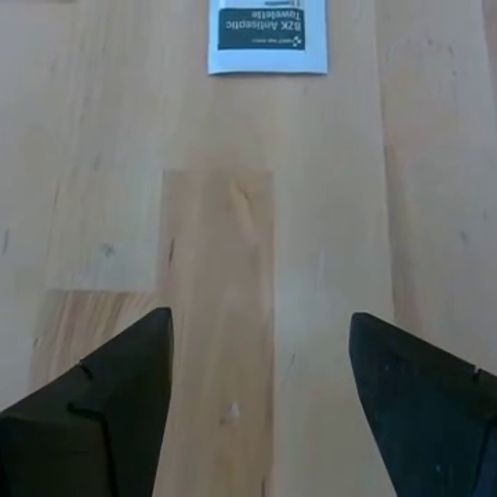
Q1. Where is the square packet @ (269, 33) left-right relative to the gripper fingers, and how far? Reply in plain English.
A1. Best guess: 0.8 centimeters to the right.

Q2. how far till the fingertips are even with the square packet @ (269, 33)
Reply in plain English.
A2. Close to 11.1 centimeters.

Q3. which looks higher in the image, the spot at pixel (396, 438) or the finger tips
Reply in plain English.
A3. The finger tips are higher in the image.

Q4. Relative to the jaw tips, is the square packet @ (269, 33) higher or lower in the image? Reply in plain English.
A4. In the image, the square packet @ (269, 33) appears higher than the jaw tips.

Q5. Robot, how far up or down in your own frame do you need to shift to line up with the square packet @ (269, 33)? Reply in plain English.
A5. 7.8 centimeters up in the tool frame.

